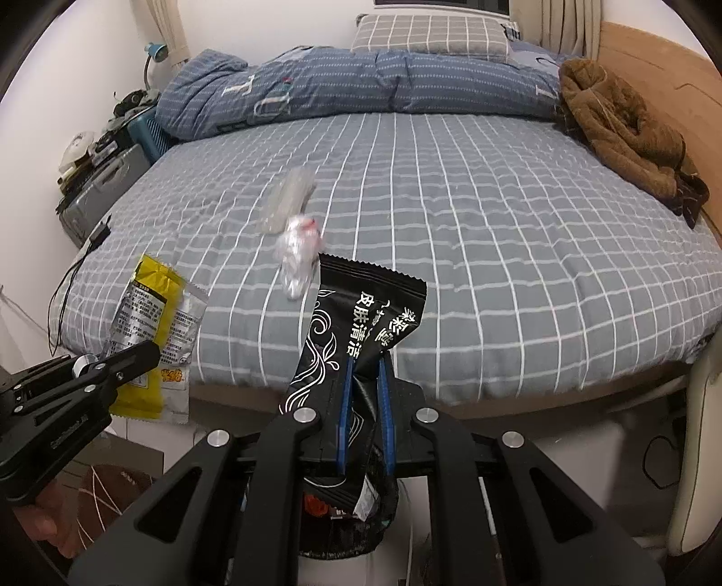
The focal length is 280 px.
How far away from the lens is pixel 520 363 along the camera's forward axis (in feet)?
0.84

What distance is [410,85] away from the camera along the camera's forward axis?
68.7 cm

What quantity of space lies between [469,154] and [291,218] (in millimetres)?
434

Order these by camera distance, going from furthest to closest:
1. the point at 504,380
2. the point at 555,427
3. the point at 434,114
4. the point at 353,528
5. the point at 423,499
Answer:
the point at 434,114 → the point at 555,427 → the point at 423,499 → the point at 353,528 → the point at 504,380

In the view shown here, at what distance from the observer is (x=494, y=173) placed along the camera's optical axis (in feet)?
1.51

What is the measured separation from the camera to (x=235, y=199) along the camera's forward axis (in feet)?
1.57

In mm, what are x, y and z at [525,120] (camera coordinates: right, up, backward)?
(568, 627, -741)

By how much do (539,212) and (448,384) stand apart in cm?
32.3

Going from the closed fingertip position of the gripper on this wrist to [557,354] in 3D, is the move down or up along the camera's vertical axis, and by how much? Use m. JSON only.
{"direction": "down", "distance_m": 0.031}

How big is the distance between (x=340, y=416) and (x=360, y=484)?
41 millimetres

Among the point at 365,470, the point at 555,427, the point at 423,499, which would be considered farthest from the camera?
the point at 555,427

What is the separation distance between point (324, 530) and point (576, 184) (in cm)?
90.9

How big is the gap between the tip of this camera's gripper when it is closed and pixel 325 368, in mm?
22

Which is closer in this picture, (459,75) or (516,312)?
(516,312)

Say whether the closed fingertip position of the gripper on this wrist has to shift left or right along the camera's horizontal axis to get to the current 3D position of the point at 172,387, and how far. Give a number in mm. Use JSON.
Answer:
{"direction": "left", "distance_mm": 144}

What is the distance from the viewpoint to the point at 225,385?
305 millimetres

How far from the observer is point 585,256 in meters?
0.31

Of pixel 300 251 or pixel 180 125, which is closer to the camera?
pixel 300 251

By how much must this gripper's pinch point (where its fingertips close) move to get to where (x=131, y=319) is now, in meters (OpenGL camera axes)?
(-0.156, 0.020, -0.004)

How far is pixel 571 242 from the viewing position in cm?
33.1

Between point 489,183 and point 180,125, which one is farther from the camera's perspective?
point 180,125

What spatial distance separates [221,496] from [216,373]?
29.7 centimetres

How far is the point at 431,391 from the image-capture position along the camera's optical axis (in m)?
0.27

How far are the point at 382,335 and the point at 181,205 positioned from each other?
616mm

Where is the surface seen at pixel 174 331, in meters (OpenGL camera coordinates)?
(-0.142, -0.027, -0.167)

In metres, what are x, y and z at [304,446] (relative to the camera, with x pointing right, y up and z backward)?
(-0.017, -0.041, -0.066)

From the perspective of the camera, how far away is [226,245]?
39.7 cm
